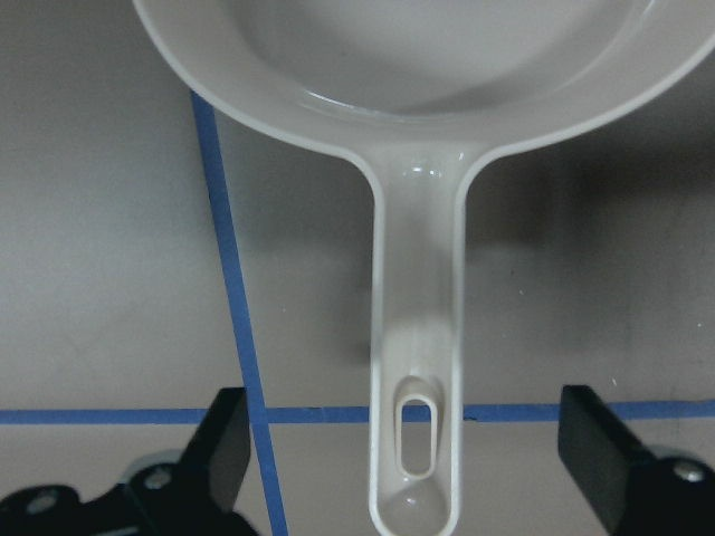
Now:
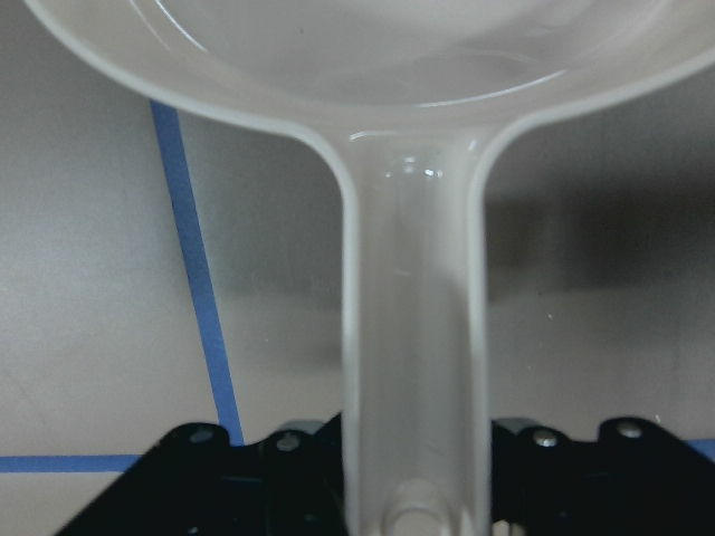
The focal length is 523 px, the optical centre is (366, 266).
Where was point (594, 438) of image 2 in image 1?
[559, 400]
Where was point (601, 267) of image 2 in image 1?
[563, 251]
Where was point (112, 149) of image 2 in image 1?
[161, 148]
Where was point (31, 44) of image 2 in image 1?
[99, 63]
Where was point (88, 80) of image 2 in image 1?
[144, 93]
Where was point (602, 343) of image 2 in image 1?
[566, 316]
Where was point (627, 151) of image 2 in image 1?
[583, 154]
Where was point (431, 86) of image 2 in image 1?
[422, 100]
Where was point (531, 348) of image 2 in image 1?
[505, 320]
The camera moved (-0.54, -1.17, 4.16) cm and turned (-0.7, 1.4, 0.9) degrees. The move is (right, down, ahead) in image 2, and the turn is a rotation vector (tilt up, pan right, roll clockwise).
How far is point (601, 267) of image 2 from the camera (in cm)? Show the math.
Same point in image 1: (563, 251)
Lens distortion: small
Corrected for the turn = (563, 251) rotated by (0.7, -1.4, -0.9) degrees = (548, 242)
Parallax in x = 548 - 601 = -53 px
Pixels from centre = 548 - 366 = 182 px
Depth = (focal length · move right - pixels from centre · move ahead) / parallax = (523 · (-0.54) - 182 · 4.16) / (-53) = (-282.42 - 757.12) / (-53) = -1039.54 / (-53) = 19.6 cm
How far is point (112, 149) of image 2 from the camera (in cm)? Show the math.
Same point in image 1: (161, 148)
Lens distortion: small
Corrected for the turn = (161, 148) rotated by (0.7, -1.4, -0.9) degrees = (144, 143)
Parallax in x = 144 - 112 = 32 px
Pixels from centre = 144 - 366 = -222 px
Depth = (focal length · move right - pixels from centre · move ahead) / parallax = (523 · (-0.54) - (-222) · 4.16) / 32 = (-282.42 - (-923.52)) / 32 = 641.1 / 32 = 20.0 cm
